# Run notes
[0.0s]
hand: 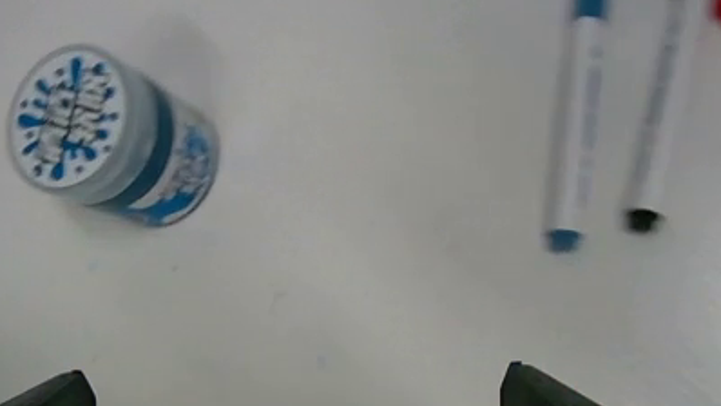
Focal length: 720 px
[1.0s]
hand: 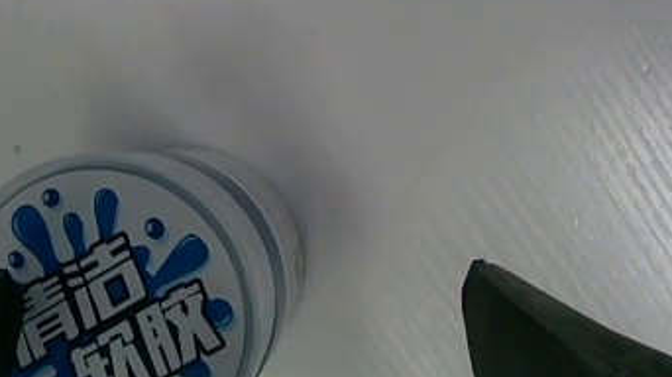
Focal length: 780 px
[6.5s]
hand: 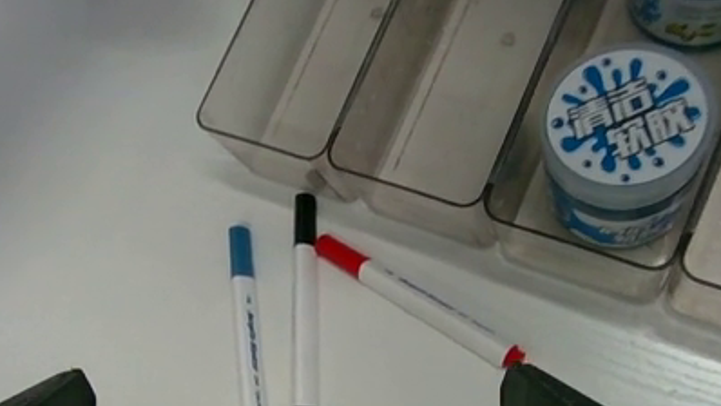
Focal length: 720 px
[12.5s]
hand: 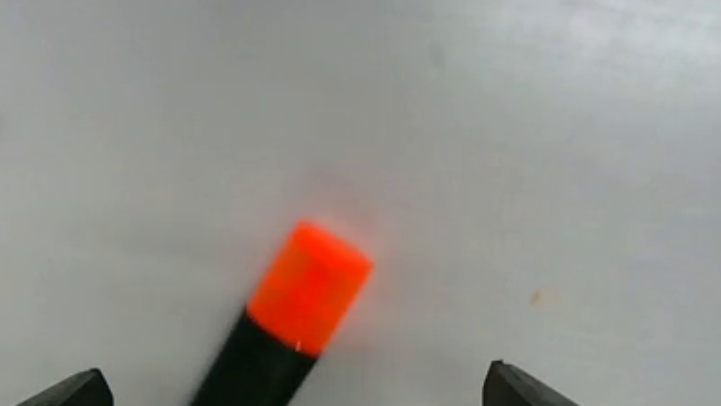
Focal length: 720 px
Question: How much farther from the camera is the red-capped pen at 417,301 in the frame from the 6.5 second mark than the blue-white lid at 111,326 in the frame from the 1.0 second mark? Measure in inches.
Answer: 8.2 inches.

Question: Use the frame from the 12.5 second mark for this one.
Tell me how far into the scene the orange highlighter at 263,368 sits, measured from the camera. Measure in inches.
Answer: Roughly 8.7 inches.

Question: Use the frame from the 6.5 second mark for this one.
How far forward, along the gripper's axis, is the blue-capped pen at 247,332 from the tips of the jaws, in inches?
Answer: Roughly 5.9 inches.

